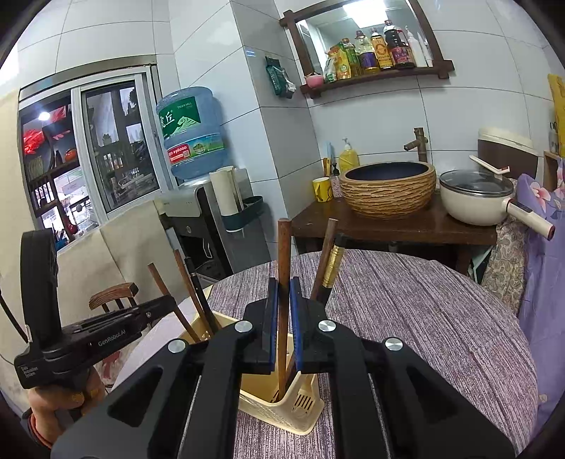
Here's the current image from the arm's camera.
Distance of the surface at (x=156, y=218) relative to the basin at pixel (x=387, y=188)?
38.5 in
How much further from the lens than the surface at (x=411, y=299) is the surface at (x=107, y=131)?
14.6 in
Camera distance of the basin at pixel (x=387, y=188)?
23.5 in
how far away is the surface at (x=156, y=218) from the camera in this shot
36.1 in
How far would I have to move to get from the surface at (x=468, y=216) to the surface at (x=274, y=177) in a straight line?
28.2 in
Looking at this photo, what's the depth of the surface at (x=468, y=216)?
18.0 in
how far is it the surface at (x=350, y=75) to the surface at (x=107, y=131)
45.9 in
